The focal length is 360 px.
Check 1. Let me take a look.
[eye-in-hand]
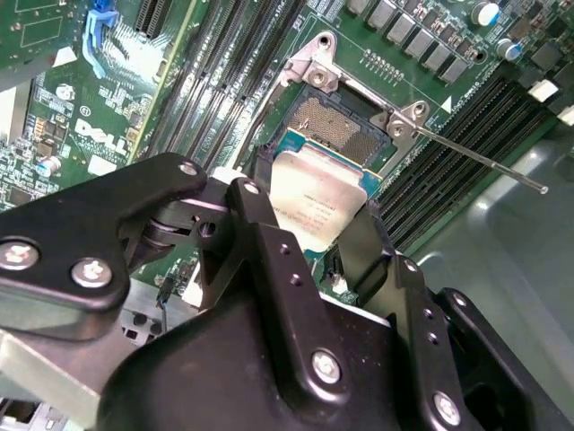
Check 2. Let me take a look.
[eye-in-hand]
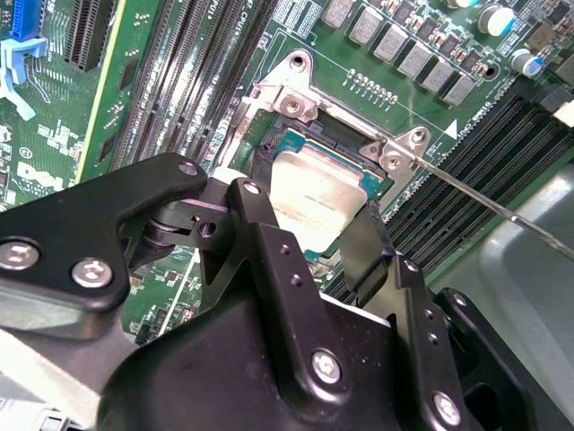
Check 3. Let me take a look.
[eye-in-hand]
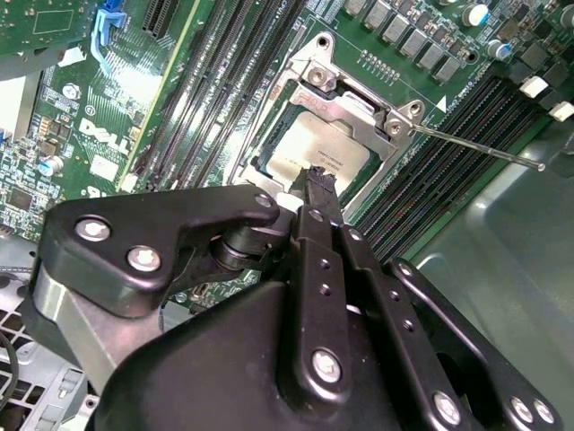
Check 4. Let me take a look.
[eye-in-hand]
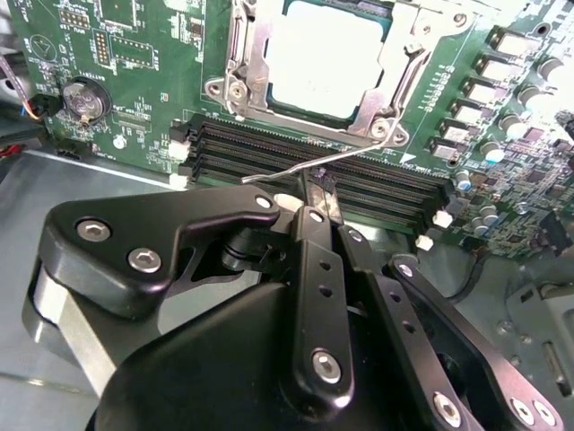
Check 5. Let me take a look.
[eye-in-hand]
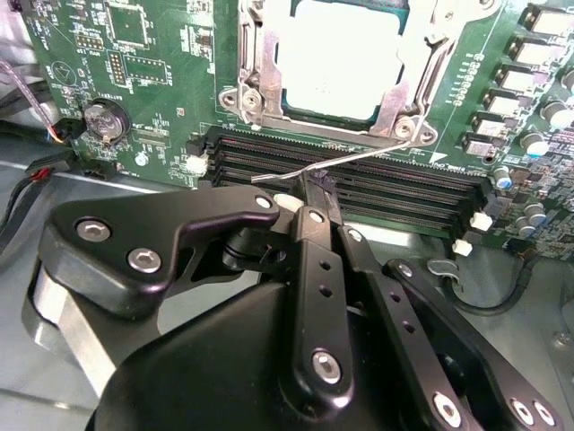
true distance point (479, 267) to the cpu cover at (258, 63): 160 mm
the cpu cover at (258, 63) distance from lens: 147 mm
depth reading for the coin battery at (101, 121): 183 mm
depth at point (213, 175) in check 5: 185 mm
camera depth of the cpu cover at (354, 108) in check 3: 165 mm
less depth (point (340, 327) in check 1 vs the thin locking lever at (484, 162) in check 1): point (340, 327) in check 1
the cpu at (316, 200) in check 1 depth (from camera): 148 mm
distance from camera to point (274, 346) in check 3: 71 mm
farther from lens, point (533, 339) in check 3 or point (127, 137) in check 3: point (127, 137) in check 3
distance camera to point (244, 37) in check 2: 120 mm
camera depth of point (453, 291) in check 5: 185 mm
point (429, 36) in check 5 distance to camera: 130 mm
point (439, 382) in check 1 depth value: 74 mm
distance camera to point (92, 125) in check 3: 182 mm
